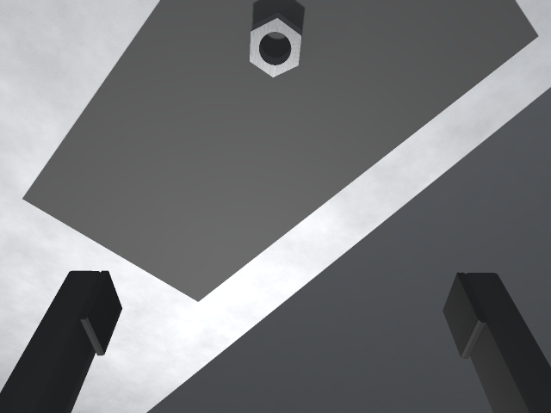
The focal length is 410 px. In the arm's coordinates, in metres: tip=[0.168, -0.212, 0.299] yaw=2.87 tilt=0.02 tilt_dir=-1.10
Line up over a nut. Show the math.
Nut: at (268, 60)
Where the gripper would land: (286, 44)
Offset right in the image ≈ -0.014 m
Offset up in the image ≈ -0.008 m
Image right, in the arm's axes = (cos(yaw), sin(yaw)) = (cos(2.87), sin(2.87)) = (-0.963, 0.268)
Image up, in the arm's axes = (-sin(yaw), cos(yaw)) = (-0.268, -0.963)
Move = offset right × image right + offset up × image up = -0.014 × (-0.963, 0.268) + (-0.008) × (-0.268, -0.963) = (0.016, 0.004) m
New position = tip + move = (0.168, -0.212) + (0.016, 0.004) = (0.184, -0.208) m
Length of the move = √(0.016² + 0.004²) = 0.016 m
Already lined up (within 0.02 m)? 0.016 < 0.02, so yes
